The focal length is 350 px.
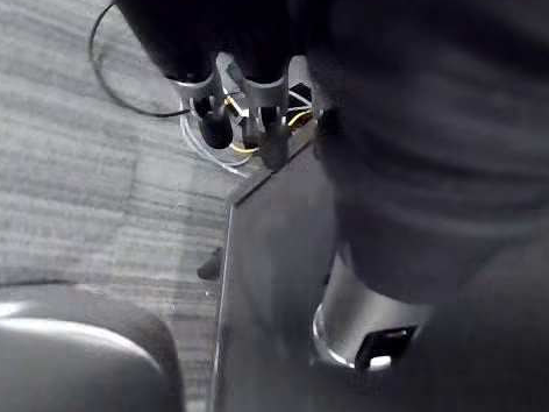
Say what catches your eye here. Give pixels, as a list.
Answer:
- floor (29, 86)

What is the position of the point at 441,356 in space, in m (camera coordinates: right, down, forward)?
(0.076, 0.069, 0.155)

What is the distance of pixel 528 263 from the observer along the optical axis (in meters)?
0.128

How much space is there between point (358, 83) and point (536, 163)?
0.045 m

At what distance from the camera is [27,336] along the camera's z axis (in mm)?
146

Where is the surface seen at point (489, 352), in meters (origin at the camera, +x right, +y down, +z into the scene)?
(0.088, 0.060, 0.137)

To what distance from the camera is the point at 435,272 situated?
97 millimetres

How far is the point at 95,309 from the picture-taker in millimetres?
191

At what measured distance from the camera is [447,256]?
9.2 centimetres

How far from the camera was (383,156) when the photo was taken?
8.3cm

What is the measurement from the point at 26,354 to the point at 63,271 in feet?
1.431

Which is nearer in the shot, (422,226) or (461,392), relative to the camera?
(422,226)

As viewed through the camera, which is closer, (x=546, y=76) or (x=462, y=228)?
(x=546, y=76)

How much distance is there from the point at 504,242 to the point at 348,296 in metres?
0.042

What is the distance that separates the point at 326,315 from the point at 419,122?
0.068 m

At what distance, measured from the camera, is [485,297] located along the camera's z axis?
141 millimetres

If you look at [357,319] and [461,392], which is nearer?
[357,319]

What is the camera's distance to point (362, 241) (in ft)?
0.325
